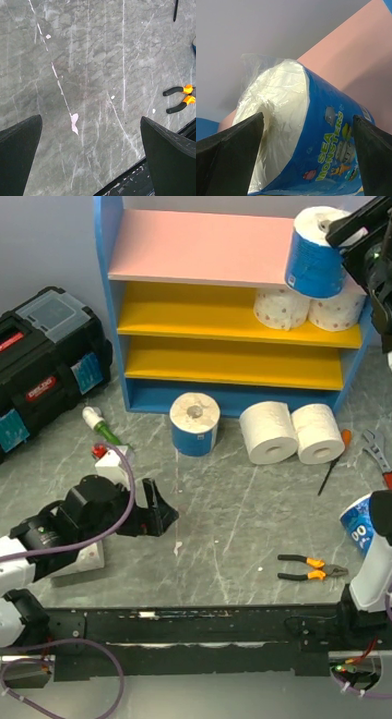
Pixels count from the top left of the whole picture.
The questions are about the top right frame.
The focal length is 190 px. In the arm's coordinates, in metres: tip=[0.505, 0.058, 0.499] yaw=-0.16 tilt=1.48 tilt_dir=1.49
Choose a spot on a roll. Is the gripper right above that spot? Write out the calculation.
Roll: at (318, 138)
Where the gripper would land: (307, 117)
Gap right in the picture ≈ 0.012 m
Gap up in the picture ≈ -0.020 m
Picture right, in the arm's axes = (cos(yaw), sin(yaw)) = (cos(-0.16), sin(-0.16)) = (0.987, -0.159)
Picture up, in the arm's axes = (-sin(yaw), cos(yaw)) = (0.159, 0.987)
Move = gap right × picture right + gap up × picture up = 0.012 × (0.987, -0.159) + (-0.020) × (0.159, 0.987) = (0.009, -0.022) m
New position = tip + move = (0.505, 0.058) + (0.009, -0.022) = (0.514, 0.036) m
Length of the move = √(0.009² + (-0.022)²) = 0.024 m
Lined up (within 0.02 m)? 0.024 ≥ 0.02, so no
